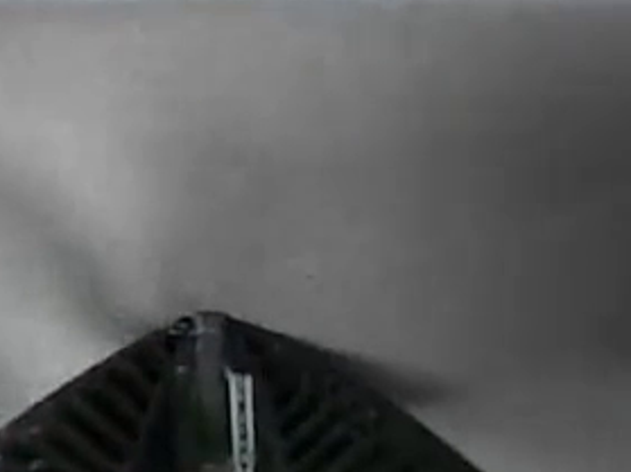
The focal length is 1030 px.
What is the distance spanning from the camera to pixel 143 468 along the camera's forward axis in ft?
0.415

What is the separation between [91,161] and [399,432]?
0.051 meters

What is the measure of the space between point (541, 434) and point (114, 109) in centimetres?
7.4

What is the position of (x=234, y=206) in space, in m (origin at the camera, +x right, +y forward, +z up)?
(-0.010, 0.131, 0.004)

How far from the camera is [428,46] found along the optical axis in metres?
0.119

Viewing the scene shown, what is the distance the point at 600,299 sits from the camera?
13.8 centimetres

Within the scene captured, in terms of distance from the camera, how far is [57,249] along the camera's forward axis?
134mm

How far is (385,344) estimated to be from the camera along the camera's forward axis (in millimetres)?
141

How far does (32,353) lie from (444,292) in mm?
56

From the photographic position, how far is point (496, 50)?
119 millimetres

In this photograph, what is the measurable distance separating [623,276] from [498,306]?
0.016m

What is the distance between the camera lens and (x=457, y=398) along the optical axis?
5.70 inches

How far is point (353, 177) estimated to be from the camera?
0.129 metres

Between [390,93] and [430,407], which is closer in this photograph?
[390,93]

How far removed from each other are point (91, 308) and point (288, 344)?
27mm

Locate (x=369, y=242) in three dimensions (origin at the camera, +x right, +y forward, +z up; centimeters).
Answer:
(0.7, 13.4, -0.1)

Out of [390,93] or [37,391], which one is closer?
[390,93]

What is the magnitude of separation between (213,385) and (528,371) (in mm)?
43

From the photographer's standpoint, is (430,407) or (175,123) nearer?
(175,123)

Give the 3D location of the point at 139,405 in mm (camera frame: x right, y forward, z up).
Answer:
(-23, 134, -22)

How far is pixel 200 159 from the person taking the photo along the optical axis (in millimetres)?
127
